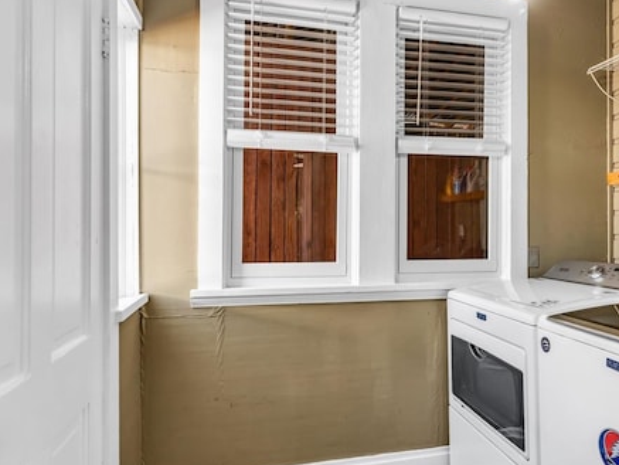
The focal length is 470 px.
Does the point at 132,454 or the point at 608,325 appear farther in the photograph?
the point at 132,454

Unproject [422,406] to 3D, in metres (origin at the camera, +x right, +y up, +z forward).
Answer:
(0.55, -0.84, 2.24)

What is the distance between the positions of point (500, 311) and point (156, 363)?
4.66 feet

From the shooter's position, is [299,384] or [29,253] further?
[299,384]

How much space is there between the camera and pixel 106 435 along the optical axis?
159cm

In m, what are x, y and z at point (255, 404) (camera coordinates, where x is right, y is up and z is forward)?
(-0.23, -0.76, 2.12)

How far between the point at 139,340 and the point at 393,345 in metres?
1.11

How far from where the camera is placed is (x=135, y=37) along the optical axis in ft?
6.58

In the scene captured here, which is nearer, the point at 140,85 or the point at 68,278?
the point at 68,278

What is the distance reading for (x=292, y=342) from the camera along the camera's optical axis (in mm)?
2135

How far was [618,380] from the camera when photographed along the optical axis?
1158 millimetres

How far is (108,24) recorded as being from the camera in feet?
5.02

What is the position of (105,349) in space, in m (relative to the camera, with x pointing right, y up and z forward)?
(-0.63, -0.37, 1.55)

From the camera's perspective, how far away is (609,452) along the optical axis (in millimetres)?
1183

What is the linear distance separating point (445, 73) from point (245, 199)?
118 cm

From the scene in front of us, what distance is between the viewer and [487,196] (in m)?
2.34

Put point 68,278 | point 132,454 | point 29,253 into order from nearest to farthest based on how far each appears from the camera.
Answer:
point 29,253
point 68,278
point 132,454

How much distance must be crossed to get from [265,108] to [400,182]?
721 mm

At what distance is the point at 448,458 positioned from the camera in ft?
7.32

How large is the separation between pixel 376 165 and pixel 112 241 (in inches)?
46.0

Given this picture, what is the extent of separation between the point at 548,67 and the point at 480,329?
1463 millimetres

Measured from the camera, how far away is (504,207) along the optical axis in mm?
2307

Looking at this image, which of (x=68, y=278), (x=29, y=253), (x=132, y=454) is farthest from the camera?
(x=132, y=454)
